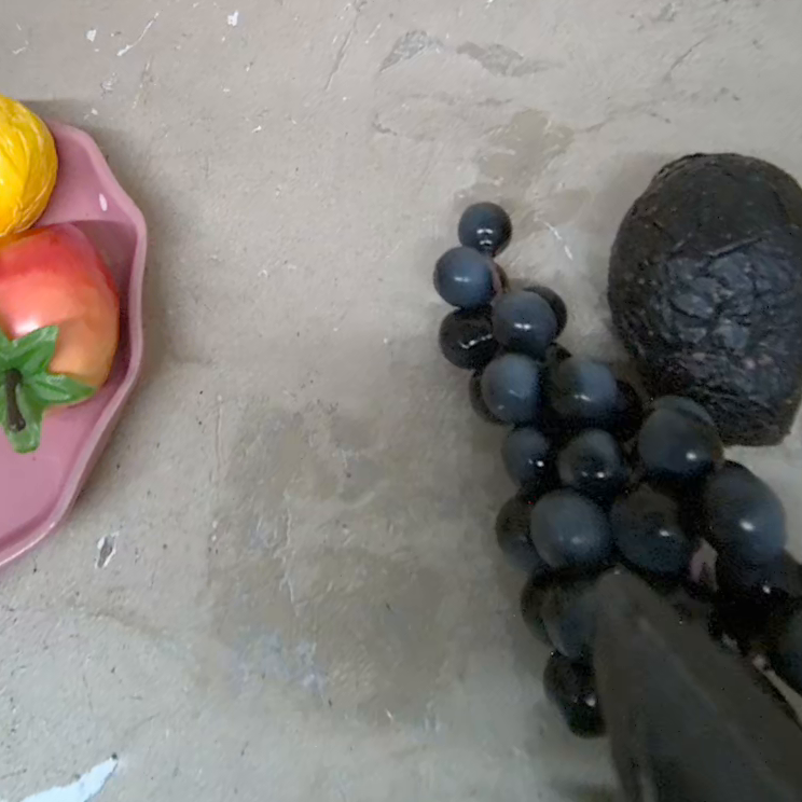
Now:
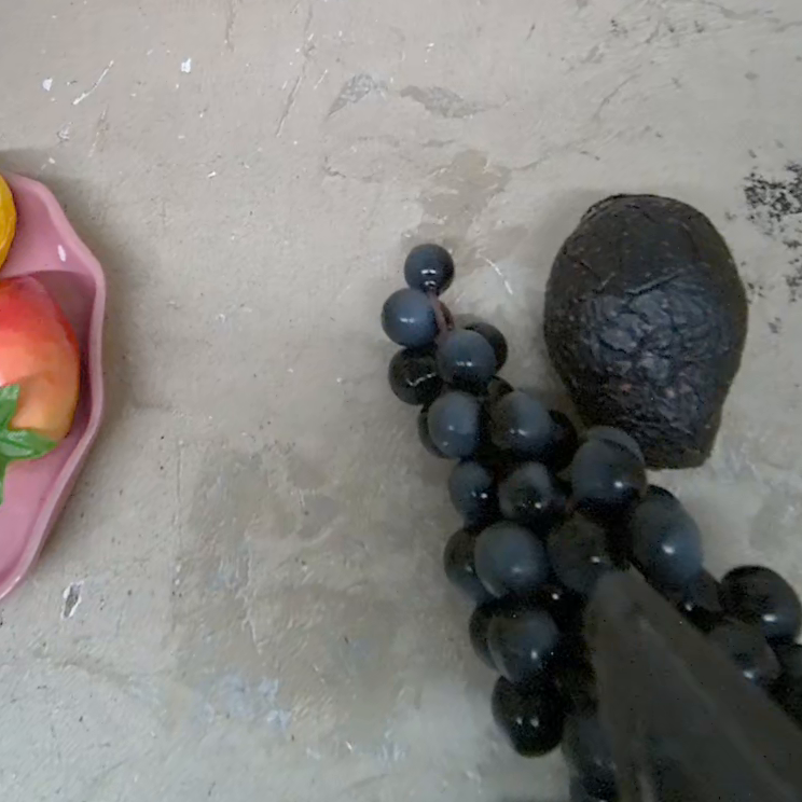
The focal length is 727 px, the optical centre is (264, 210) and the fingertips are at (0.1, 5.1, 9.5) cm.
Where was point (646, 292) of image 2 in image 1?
[727, 255]
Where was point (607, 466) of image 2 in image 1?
[678, 436]
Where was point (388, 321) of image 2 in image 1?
[441, 281]
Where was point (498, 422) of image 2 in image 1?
[559, 386]
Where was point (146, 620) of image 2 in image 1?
[181, 574]
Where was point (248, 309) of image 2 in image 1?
[292, 266]
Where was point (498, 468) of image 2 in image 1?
[557, 435]
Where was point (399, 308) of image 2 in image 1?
[453, 267]
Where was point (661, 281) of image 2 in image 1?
[743, 244]
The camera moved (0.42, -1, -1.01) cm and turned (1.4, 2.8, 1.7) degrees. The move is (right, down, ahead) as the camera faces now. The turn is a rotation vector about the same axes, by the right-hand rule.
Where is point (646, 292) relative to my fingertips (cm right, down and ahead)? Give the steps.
Match in image 1: (727, 255)
Lens distortion: small
Without the rotation = (727, 255) rotated by (-1.4, -2.8, -1.7) degrees = (681, 258)
Shift in x = 681 - 646 = 35 px
Pixels from centre = 681 - 264 = 417 px
Depth = (focal length · move right - pixels from centre · move ahead) / shift = (727 · 0.42 - 417 · (-1.01)) / 35 = (305.34 - (-421.17)) / 35 = 726.51 / 35 = 20.8 cm
Right of the camera = (x - centre x) · depth / focal length = (646 - 264) · 20.8 / 727 = 10.9 cm
Down from the camera = (y - centre y) · depth / focal length = (292 - 210) · 20.8 / 727 = 2.3 cm
Offset = (right, down, depth) - fingertips = (10.9, 2.3, 20.8) - (0.1, 5.1, 9.5) = (10.8, -2.8, 11.3) cm
Between the fingers? no
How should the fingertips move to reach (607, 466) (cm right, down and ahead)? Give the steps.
Match in image 1: (678, 436)
Lens distortion: small
Without the rotation = (678, 436) rotated by (-1.4, -2.8, -1.7) degrees = (642, 438)
Shift in x = 642 - 607 = 35 px
Pixels from centre = 642 - 264 = 378 px
Depth = (focal length · move right - pixels from centre · move ahead) / shift = (727 · 0.42 - 378 · (-1.01)) / 35 = (305.34 - (-381.78)) / 35 = 687.12 / 35 = 19.6 cm
Right of the camera ≈ 9.3 cm
Down from the camera ≈ 6.4 cm
Offset = (right, down, depth) - fingertips = (9.3, 6.4, 19.6) - (0.1, 5.1, 9.5) = (9.2, 1.3, 10.1) cm
Between the fingers? no
